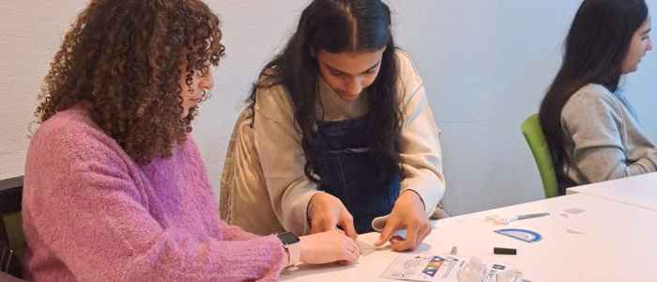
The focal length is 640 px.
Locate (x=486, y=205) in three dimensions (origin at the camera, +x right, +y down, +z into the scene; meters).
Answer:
(0.77, 0.31, 3.13)

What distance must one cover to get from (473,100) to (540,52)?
1.50 feet

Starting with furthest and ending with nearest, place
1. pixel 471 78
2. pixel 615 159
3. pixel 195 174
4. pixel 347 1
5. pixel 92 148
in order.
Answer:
pixel 471 78 → pixel 615 159 → pixel 347 1 → pixel 195 174 → pixel 92 148

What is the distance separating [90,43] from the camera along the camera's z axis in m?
1.02

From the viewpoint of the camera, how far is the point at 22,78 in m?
1.92

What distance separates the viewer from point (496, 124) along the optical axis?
10.1 feet

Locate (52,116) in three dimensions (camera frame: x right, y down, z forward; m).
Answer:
(-0.45, -0.04, 1.05)

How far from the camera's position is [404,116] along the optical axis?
5.44 feet

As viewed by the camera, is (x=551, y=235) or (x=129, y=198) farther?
(x=551, y=235)

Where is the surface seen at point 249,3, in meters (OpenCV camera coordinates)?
(-0.28, -0.49, 2.31)

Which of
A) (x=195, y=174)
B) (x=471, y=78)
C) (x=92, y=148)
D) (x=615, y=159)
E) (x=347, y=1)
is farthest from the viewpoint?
(x=471, y=78)

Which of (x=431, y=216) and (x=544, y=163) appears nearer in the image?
(x=431, y=216)

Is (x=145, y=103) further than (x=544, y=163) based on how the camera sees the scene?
No

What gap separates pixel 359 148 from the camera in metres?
1.65

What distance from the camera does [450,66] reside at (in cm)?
288

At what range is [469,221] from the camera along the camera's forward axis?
4.98 ft

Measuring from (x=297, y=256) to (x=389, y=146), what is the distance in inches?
19.9

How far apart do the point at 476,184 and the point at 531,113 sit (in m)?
0.46

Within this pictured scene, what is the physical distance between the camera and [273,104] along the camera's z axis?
5.21 ft

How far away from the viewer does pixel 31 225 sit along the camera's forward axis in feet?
3.32

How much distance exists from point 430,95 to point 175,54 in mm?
1954

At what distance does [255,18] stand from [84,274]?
1.54 metres

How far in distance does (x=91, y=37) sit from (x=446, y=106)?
209 cm
